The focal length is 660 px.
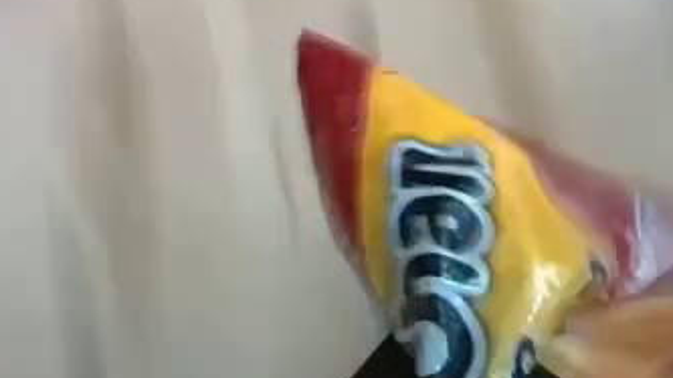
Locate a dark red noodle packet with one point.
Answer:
(490, 273)

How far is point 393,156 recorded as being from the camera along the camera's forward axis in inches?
3.47

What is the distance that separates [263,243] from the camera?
6.31 inches

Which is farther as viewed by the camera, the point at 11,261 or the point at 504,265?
the point at 11,261

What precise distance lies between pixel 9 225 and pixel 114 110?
3.6 cm

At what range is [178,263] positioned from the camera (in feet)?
0.518

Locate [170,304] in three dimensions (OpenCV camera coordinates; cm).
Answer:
(-3.8, 2.7, 15.5)

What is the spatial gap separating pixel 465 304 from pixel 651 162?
0.120 metres

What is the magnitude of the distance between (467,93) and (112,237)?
0.095 metres

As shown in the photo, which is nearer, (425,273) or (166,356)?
(425,273)

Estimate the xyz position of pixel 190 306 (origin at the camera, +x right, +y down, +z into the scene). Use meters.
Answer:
(-0.033, 0.027, 0.155)

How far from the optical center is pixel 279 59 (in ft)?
0.573

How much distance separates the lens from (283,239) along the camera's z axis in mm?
161

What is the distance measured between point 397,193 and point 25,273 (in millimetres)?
108

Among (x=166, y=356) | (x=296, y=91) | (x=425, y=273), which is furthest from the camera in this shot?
(x=296, y=91)

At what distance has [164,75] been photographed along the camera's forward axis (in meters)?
0.172

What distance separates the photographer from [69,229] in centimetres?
15.9

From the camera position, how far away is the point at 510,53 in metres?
0.178
